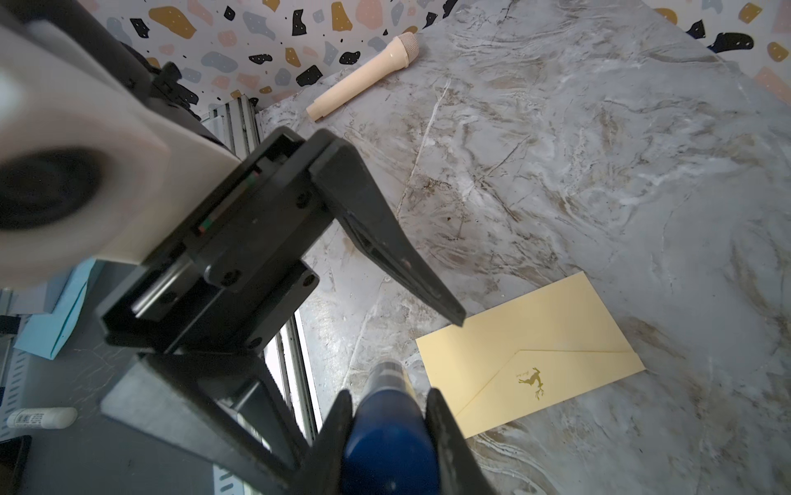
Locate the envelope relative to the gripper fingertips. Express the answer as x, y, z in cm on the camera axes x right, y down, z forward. [19.3, 4.6, 22.6]
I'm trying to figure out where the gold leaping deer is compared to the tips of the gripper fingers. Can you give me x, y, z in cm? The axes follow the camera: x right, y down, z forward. [15.9, 8.9, 21.5]
